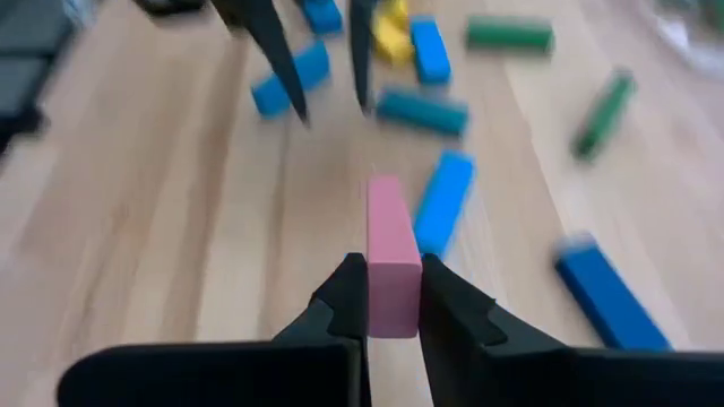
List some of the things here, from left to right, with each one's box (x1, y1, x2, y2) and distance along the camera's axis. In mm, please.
1. blue rectangular block: [376, 88, 468, 136], 286 mm
2. blue rectangular block: [411, 17, 450, 85], 308 mm
3. blue rectangular block: [414, 150, 474, 258], 242 mm
4. green block: [467, 16, 554, 53], 330 mm
5. blue rectangular block: [555, 242, 671, 350], 196 mm
6. green block: [572, 70, 636, 161], 260 mm

